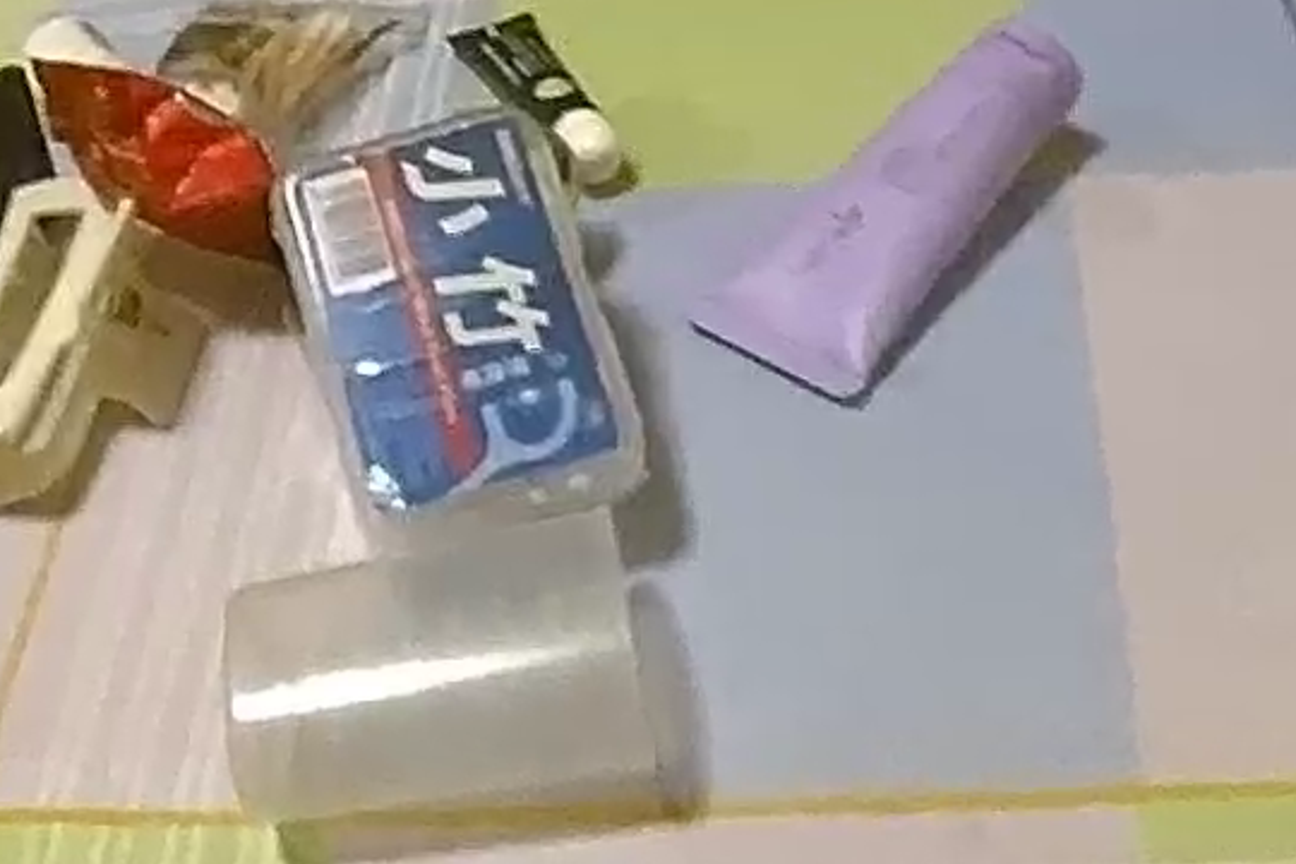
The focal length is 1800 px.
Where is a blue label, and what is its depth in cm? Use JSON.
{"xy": [452, 320], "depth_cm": 34.1}
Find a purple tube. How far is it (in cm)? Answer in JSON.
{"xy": [841, 289], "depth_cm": 37.7}
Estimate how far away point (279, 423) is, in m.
0.39
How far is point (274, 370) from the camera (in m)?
0.40
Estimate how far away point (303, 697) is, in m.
0.31
